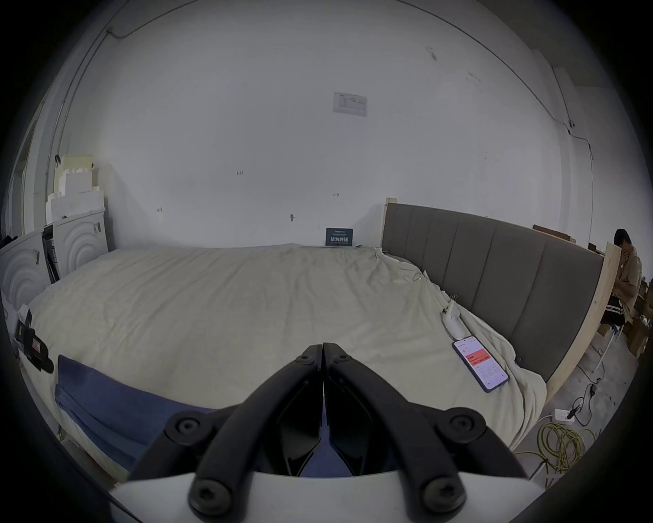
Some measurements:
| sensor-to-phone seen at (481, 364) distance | 302 mm |
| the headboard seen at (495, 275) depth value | 386 mm |
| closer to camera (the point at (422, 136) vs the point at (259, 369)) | the point at (259, 369) |
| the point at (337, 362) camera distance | 82 mm |
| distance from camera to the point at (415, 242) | 801 mm |
